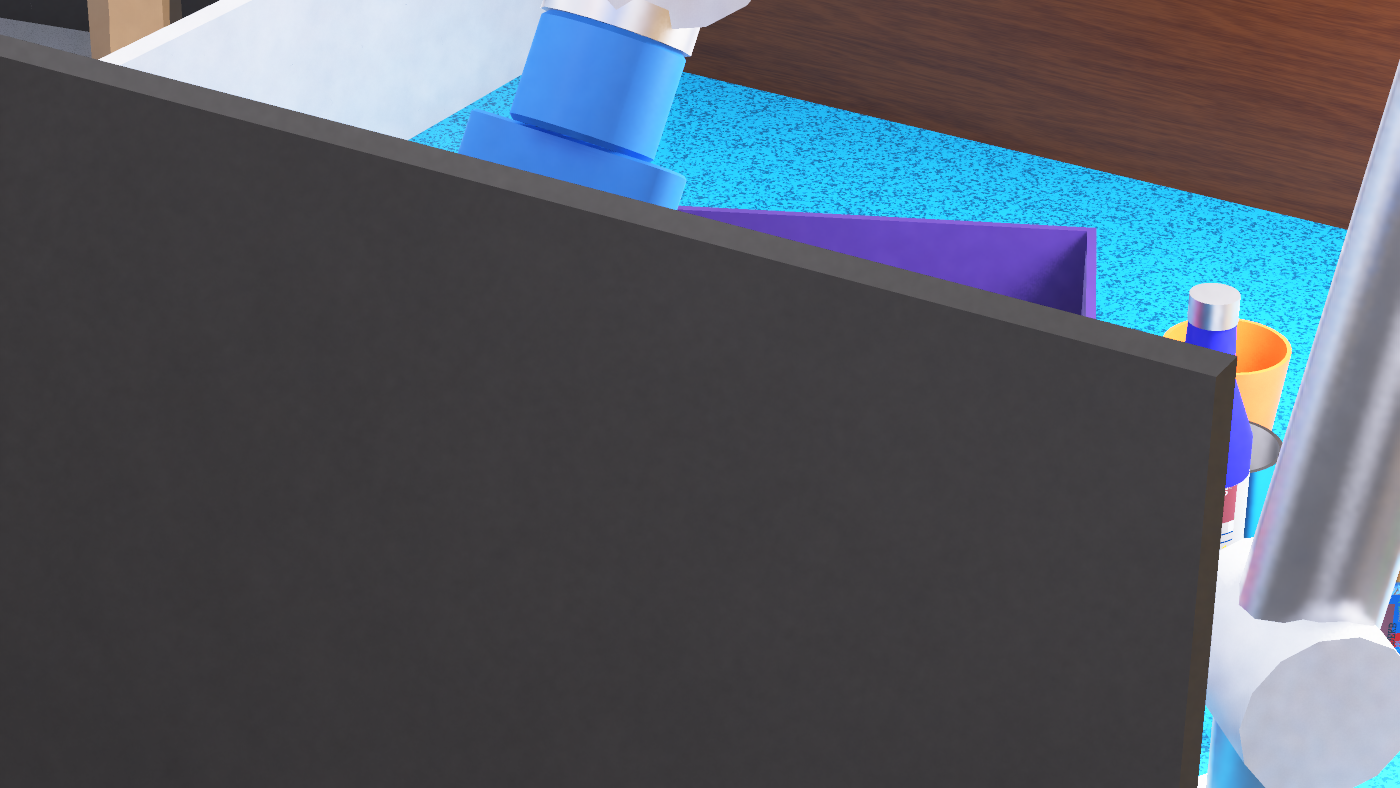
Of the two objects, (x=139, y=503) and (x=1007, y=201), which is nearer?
(x=139, y=503)

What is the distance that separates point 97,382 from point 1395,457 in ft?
2.129

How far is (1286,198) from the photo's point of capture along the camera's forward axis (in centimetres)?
265.6

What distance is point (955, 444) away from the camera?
1.320m

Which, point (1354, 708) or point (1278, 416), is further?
point (1278, 416)

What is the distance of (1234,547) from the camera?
183.0 cm

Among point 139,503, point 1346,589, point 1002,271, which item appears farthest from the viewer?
point 1002,271

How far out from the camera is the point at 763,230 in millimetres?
2481

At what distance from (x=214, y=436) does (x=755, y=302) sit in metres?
0.314

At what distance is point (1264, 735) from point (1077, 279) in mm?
758

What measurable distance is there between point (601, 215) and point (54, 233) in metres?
0.305

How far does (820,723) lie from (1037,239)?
1.094 metres

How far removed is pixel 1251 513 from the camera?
2.113 metres

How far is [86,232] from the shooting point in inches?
60.11

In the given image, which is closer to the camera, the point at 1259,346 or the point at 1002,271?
the point at 1259,346

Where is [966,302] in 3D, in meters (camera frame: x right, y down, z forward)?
(0.102, -0.035, 1.299)

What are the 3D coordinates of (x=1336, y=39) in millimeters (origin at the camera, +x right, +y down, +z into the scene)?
(483, -269, 2580)

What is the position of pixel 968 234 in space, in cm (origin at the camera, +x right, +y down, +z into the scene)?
(19.5, -11.6, 246.5)

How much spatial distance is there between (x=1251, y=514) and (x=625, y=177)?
64.9 centimetres

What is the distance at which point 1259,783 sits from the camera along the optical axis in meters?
1.806

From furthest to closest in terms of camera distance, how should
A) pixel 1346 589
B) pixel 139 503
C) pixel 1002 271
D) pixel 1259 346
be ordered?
pixel 1002 271
pixel 1259 346
pixel 1346 589
pixel 139 503

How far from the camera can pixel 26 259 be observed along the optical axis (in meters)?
1.554

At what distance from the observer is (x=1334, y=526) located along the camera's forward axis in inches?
68.36
